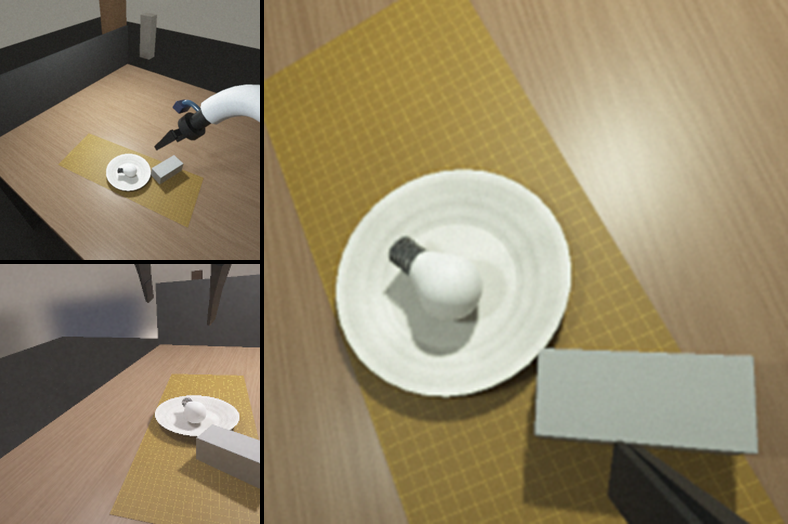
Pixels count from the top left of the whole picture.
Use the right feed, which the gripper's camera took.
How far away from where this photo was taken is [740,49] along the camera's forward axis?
47.4 cm

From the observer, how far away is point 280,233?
17.42 inches

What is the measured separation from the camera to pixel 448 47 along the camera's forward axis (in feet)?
1.65

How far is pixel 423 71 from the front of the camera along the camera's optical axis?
19.49 inches

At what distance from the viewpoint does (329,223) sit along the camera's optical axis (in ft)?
1.45

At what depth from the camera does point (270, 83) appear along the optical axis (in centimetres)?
50.9

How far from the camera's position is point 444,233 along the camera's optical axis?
0.43 meters

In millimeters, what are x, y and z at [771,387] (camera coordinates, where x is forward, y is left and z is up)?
(372, -157, -88)

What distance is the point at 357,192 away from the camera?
1.482 ft

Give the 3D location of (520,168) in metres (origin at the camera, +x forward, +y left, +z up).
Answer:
(0.448, 0.011, 0.076)

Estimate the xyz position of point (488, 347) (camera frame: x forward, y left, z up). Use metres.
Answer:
(0.381, 0.031, -0.066)

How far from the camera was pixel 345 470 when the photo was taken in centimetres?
35.7
